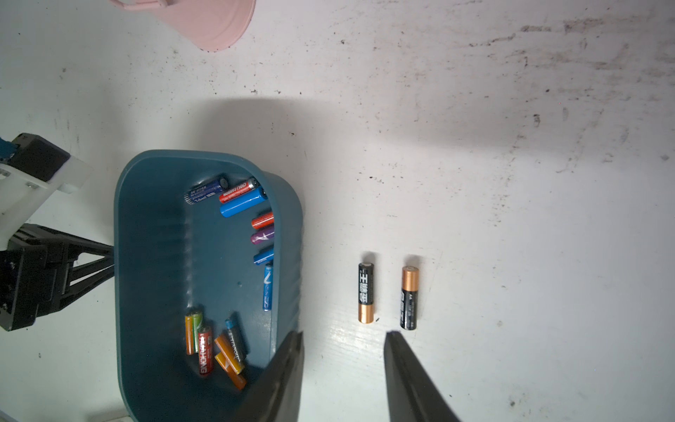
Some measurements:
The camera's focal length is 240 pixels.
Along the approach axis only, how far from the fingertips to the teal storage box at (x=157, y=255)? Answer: Close to 13.4 centimeters.
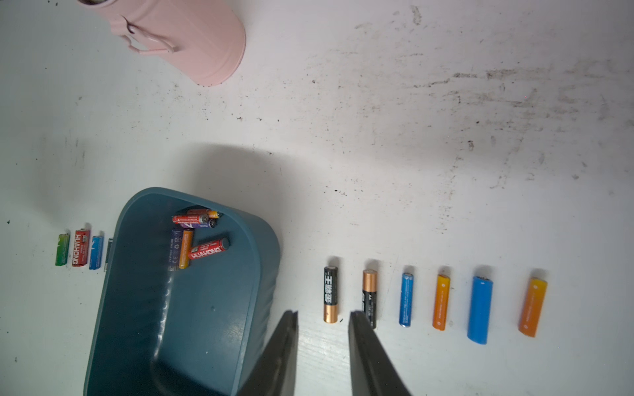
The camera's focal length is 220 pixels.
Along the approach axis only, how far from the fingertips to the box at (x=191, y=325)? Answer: Close to 10.8 centimeters.
